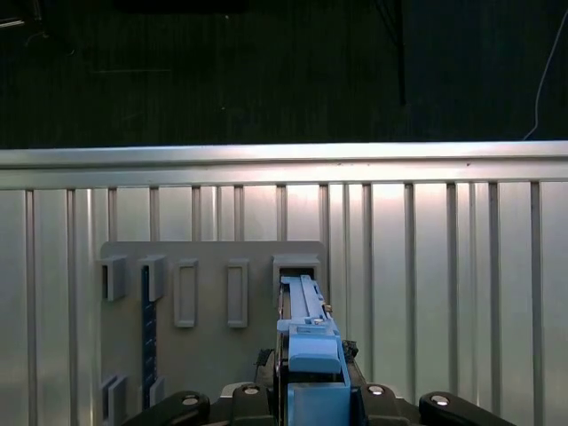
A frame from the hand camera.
Q1. At which pixel can you see the fixture plate, and how far away, in centimeters? Don't guess: give missing if it isn't shown.
A1. column 213, row 354, 31.8 cm

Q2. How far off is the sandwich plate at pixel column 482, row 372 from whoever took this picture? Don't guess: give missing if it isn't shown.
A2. missing

Q3. Estimate the distance between the camera and point column 516, row 145.
A3. 32.5 cm

